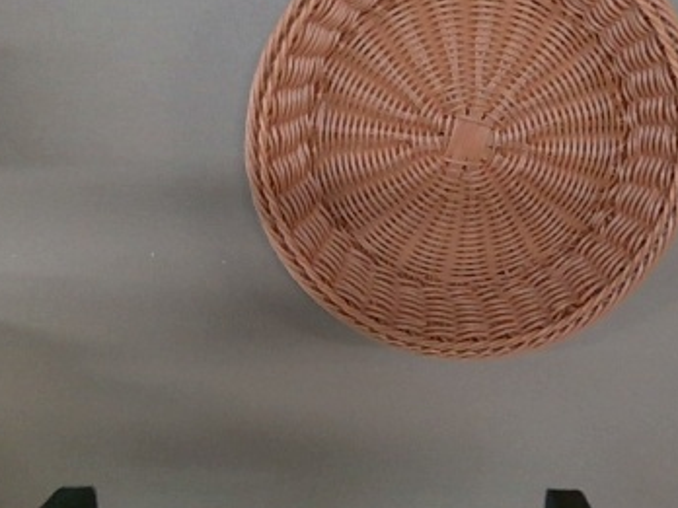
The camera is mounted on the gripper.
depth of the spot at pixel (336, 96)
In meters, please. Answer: 0.52 m, roughly.
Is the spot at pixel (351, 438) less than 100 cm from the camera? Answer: Yes
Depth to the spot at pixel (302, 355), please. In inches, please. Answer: Roughly 23 in.
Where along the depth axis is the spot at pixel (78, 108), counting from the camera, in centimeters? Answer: The depth is 55 cm.
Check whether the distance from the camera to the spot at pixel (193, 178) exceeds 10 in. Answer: Yes
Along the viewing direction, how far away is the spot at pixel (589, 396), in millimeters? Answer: About 584 mm.
